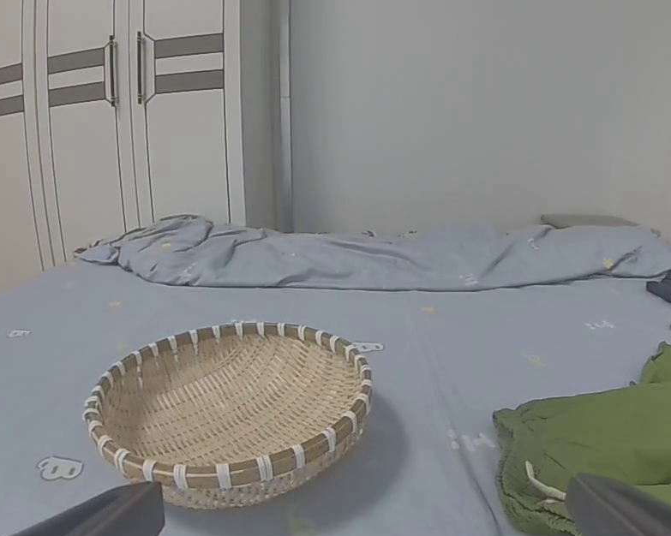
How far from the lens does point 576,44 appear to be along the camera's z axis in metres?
1.677

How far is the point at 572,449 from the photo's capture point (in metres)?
0.342

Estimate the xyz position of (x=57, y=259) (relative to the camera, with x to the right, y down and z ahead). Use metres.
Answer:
(-1.065, -0.037, 1.546)

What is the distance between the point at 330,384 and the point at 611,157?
1945mm

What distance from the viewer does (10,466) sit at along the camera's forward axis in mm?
366

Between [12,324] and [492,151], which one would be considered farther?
[492,151]

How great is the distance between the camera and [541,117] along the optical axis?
1778mm

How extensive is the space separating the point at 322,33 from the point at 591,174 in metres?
1.357

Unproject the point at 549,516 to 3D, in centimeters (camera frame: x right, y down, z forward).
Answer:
(14.8, 17.5, 26.3)

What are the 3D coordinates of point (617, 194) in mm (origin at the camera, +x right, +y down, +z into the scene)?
(1321, -351, 1831)

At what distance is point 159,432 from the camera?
42.9 centimetres

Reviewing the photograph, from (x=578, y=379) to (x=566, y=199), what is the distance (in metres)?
1.594

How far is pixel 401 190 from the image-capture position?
6.264 feet

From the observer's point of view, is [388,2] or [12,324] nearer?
[12,324]

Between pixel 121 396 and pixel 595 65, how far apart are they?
7.058 feet

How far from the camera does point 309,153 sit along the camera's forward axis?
1897mm

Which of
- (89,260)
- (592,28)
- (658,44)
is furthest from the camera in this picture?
(592,28)

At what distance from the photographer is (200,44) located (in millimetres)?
1322

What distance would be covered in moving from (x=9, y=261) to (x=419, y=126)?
1.795 m

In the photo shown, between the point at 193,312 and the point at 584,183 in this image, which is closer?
the point at 193,312

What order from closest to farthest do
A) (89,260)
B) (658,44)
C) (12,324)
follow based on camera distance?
1. (12,324)
2. (89,260)
3. (658,44)

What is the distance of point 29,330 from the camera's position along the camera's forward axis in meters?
0.710

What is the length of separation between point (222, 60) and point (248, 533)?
54.24 inches
